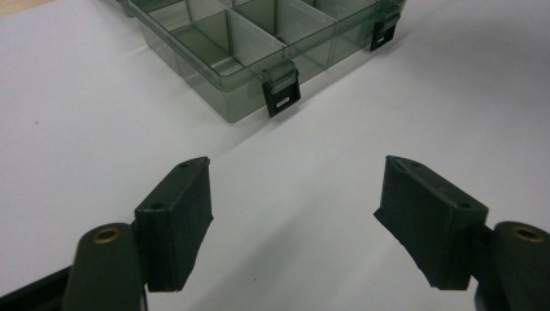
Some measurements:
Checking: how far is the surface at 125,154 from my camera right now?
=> About 178 millimeters.
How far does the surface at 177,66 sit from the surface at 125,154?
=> Estimated: 79 millimeters.
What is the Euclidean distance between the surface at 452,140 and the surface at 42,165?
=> approx 267 millimeters
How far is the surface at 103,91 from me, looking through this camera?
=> The surface at 103,91 sits about 212 millimeters away.
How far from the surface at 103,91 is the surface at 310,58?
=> roughly 157 millimeters
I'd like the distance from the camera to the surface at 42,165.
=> I'd say 172 millimeters.
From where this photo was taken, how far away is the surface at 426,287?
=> Around 138 millimeters.
